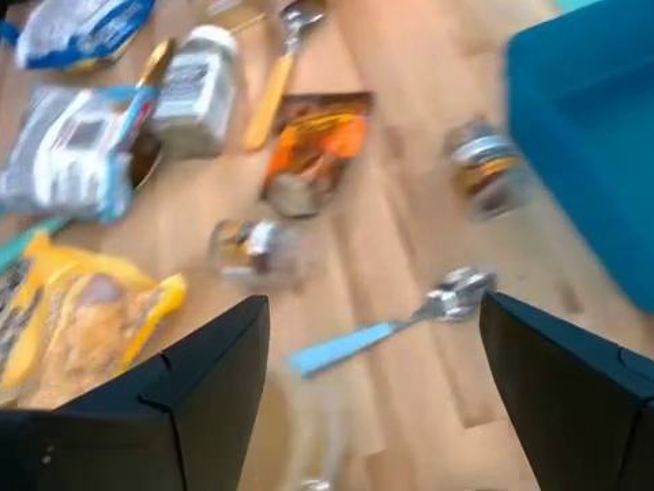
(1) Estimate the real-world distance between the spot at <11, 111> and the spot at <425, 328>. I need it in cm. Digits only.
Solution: 45.3
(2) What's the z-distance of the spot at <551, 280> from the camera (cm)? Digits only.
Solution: 26.3
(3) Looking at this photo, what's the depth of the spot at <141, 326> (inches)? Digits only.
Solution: 10.9
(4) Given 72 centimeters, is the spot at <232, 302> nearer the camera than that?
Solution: yes
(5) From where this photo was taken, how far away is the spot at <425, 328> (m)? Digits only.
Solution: 0.267
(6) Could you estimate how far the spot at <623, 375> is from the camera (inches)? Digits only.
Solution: 2.5
